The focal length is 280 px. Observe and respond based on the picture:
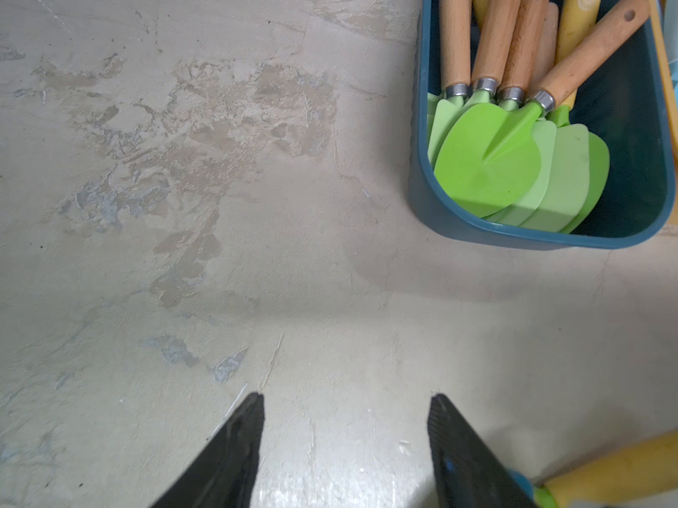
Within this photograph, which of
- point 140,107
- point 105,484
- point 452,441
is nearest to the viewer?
point 452,441

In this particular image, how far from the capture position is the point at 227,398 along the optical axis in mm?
199

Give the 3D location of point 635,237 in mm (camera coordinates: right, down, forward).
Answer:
(173, -9, 158)

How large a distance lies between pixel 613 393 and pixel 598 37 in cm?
24.0

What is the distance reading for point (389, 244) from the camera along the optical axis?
223 millimetres

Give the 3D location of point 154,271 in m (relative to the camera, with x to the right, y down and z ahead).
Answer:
(-0.134, 0.012, 0.215)

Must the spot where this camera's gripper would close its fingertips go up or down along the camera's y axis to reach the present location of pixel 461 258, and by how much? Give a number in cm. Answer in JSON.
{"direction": "up", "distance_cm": 4.5}

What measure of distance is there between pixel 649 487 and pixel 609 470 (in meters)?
0.02

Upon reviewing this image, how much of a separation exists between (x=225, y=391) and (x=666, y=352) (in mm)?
328

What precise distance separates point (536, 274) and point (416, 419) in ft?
0.45

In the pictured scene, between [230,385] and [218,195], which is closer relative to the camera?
[230,385]

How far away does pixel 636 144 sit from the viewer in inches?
7.32

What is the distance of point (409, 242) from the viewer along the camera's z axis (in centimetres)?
22.3

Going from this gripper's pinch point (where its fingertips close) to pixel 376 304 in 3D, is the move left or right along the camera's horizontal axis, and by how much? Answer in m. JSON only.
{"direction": "right", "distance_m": 0.024}

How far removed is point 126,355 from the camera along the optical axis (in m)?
0.20

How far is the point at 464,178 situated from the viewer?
0.20m

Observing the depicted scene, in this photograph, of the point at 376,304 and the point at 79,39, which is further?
the point at 79,39

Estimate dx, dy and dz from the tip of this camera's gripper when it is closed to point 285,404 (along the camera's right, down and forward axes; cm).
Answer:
(-4.1, 4.8, 10.2)

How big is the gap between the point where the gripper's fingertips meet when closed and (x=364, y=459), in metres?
0.13

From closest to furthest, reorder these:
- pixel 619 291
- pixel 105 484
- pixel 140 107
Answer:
pixel 105 484 → pixel 619 291 → pixel 140 107

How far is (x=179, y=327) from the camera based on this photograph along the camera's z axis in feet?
0.68

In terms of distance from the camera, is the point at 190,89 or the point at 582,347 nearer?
the point at 582,347

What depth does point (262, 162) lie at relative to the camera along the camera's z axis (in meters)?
0.23

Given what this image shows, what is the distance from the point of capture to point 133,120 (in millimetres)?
239

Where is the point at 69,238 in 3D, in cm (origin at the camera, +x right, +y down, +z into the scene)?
(-19.8, -1.1, 21.9)

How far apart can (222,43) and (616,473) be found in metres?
0.42

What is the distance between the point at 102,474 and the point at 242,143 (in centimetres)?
23.2
